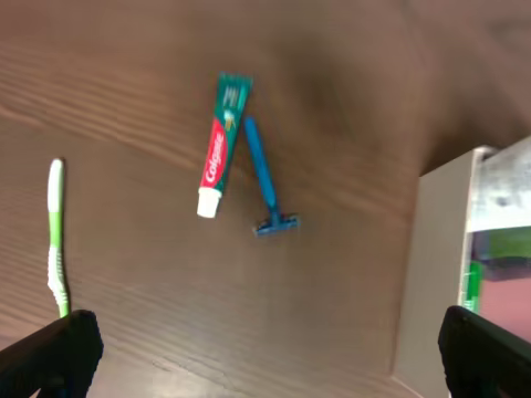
If the blue razor at pixel column 264, row 181 were shoved straight toward the green toothbrush at pixel column 58, row 239, which way would it slide in the camera's view, left or right?
[A] left
[B] right
=> A
If the green toothbrush at pixel column 58, row 239 got shoved away from the blue razor at pixel column 264, row 181, would it move to the right from the camera's view?
[A] yes
[B] no
=> B
Cropping slivers off the image's upper edge, which object is lost sooner, the green toothbrush at pixel column 58, row 239 or the toothpaste tube at pixel column 215, row 144?
[A] the toothpaste tube
[B] the green toothbrush
=> A
